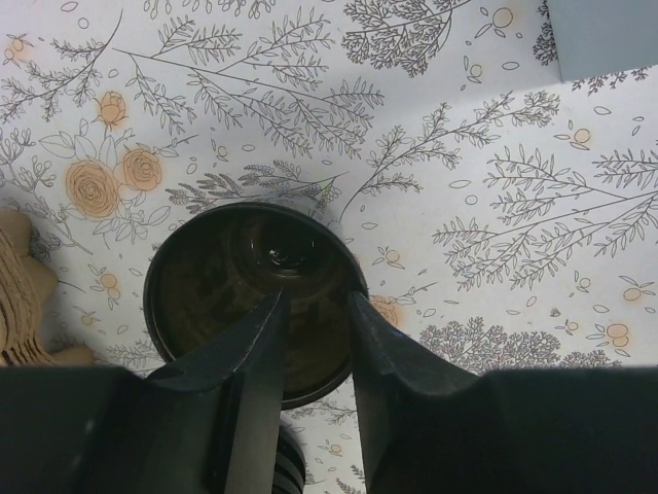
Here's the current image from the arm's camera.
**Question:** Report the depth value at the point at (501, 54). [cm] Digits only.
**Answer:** 20.0

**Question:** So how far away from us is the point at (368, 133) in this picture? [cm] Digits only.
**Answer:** 22.4

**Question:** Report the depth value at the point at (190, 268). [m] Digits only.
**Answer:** 0.193

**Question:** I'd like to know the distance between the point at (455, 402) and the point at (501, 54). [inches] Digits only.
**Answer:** 8.3

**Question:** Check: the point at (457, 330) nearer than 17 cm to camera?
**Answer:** nope

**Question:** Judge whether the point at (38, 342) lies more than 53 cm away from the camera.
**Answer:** nope

